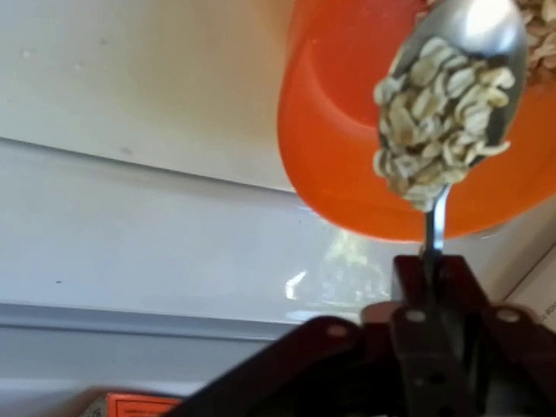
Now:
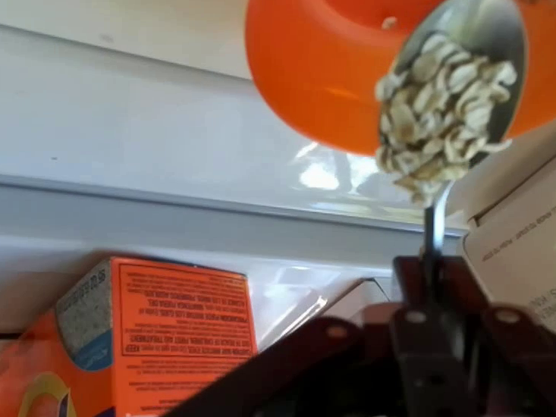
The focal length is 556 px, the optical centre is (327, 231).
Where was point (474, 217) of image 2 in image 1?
hidden
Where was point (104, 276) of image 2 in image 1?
[99, 415]
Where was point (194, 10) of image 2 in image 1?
[210, 121]
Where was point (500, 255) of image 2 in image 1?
hidden
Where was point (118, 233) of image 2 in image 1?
[114, 368]
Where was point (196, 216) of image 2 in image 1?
[194, 346]
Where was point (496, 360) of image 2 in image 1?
on the gripper
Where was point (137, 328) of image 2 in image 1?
out of view
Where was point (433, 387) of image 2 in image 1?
on the gripper
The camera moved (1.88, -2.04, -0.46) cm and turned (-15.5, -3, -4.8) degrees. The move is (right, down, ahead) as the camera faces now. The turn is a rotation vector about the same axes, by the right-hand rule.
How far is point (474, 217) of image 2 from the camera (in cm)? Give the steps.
Match in image 1: hidden, so can't triangulate
Estimated depth ≈ 34.3 cm
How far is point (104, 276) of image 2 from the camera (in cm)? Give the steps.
Match in image 1: (99, 415)
Lens distortion: small
Without the rotation = (99, 415) rotated by (15.5, 3, 4.8) degrees = (134, 240)
Disparity in y = 240 - 276 = -36 px
Pixels from centre = 240 - 231 = 9 px
Depth = (focal length * move down - pixels from centre * move ahead) / disparity = (556 * (-2.04) - 9 * (-0.46)) / (-36) = (-1134.24 - (-4.14)) / (-36) = -1130.1 / (-36) = 31.4 cm
